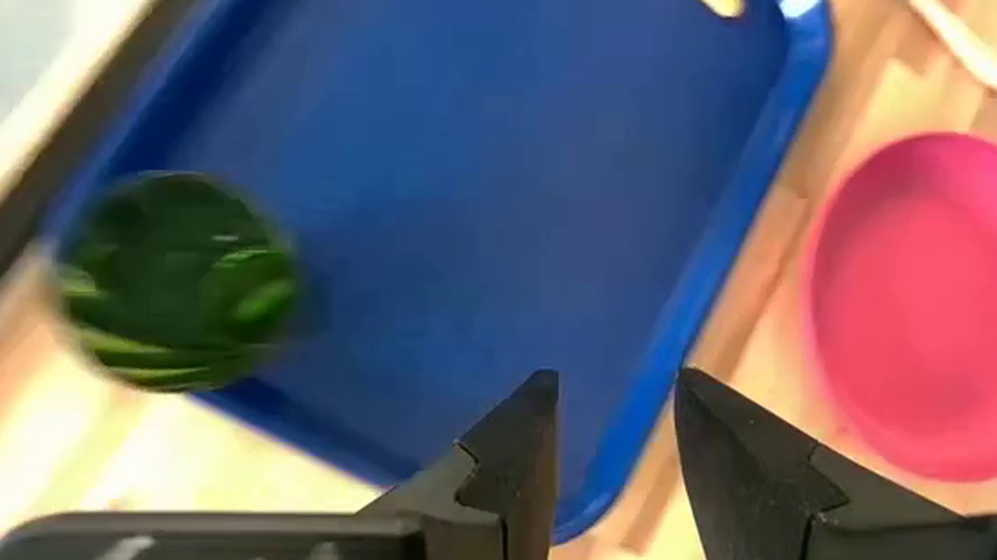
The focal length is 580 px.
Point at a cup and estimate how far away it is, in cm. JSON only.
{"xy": [174, 301], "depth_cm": 23.3}
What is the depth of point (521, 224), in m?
0.381
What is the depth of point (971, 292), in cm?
45.5
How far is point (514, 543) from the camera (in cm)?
6.3
